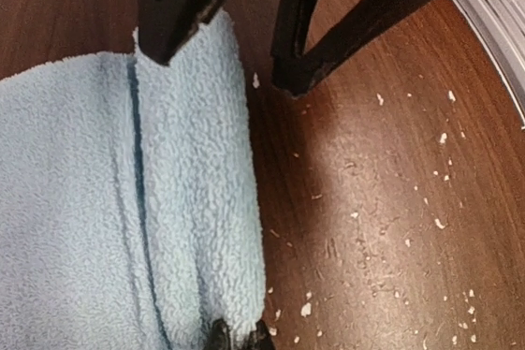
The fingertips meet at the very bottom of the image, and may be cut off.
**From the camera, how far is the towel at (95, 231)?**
~106 millimetres.

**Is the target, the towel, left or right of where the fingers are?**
Left.

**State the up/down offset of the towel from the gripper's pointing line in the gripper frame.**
Up by 23 millimetres.

